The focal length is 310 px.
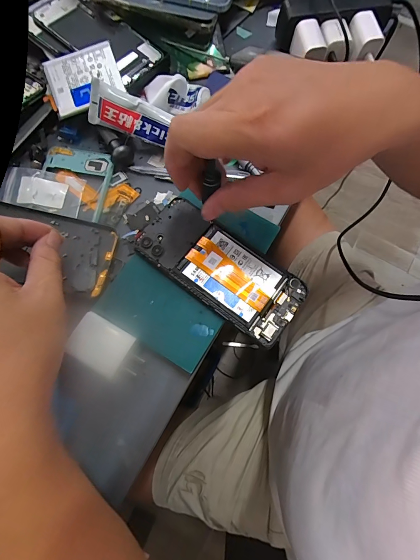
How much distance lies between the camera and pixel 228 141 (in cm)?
18.1

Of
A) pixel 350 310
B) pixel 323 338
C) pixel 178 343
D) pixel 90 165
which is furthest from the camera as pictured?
pixel 350 310

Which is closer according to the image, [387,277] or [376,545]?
[376,545]

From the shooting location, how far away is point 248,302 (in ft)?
0.902

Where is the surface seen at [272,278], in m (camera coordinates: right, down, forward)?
(0.057, -0.001, 0.283)

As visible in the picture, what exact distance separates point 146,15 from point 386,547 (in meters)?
0.537

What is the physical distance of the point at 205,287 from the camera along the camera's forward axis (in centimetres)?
27.9

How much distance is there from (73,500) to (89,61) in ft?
1.311

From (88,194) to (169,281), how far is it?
0.456 feet

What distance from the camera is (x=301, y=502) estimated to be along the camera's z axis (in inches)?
10.76

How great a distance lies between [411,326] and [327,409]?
0.115 m

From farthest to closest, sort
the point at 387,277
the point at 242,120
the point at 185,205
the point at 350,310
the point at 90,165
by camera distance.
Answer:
the point at 387,277 > the point at 350,310 > the point at 90,165 > the point at 185,205 > the point at 242,120

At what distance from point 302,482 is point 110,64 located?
18.26 inches

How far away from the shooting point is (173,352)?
0.270 m

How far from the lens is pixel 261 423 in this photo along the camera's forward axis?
0.498 m

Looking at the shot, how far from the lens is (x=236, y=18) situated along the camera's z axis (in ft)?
1.401

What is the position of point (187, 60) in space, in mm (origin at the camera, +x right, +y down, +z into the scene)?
(-28, -273, 382)

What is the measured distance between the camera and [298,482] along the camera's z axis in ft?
0.965

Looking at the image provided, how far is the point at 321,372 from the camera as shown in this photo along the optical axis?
370 mm

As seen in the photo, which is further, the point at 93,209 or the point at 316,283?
the point at 316,283

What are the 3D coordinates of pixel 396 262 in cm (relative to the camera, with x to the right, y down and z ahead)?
(66.4, -6.1, 109.5)

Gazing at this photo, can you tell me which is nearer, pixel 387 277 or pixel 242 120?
pixel 242 120

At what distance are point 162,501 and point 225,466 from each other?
12.0 cm
